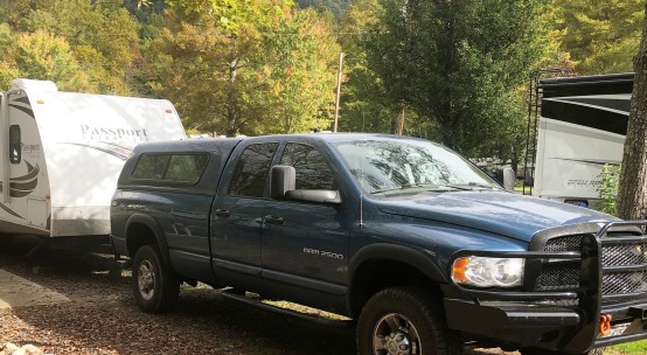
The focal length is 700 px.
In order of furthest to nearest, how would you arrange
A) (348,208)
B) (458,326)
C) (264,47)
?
(264,47), (348,208), (458,326)

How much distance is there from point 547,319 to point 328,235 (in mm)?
1687

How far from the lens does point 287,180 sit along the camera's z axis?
5261 mm

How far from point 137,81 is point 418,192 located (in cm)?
5711

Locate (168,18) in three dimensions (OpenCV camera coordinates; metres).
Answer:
(-7.37, -7.59, 33.26)

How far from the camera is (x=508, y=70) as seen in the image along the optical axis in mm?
21326

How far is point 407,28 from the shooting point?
21.7 meters

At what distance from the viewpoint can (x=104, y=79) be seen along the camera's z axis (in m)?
48.1

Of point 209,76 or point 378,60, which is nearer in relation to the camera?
point 378,60

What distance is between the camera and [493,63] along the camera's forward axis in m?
20.9

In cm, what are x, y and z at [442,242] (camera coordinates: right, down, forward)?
(74, 41, 441)

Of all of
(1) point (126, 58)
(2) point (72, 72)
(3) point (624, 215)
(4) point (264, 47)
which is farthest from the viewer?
(1) point (126, 58)

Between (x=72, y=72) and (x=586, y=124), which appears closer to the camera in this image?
(x=586, y=124)

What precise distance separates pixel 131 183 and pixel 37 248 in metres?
2.99

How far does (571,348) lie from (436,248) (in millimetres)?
1005

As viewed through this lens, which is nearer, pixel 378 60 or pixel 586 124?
pixel 586 124

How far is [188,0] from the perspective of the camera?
9731mm

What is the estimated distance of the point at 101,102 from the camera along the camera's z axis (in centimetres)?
1016

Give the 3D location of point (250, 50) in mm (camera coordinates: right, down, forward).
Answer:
(-3282, -5691, 31444)

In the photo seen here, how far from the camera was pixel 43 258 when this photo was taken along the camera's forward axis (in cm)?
1132

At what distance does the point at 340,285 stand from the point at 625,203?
163 inches

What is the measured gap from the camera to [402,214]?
15.6 ft

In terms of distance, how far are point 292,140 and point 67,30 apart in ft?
202
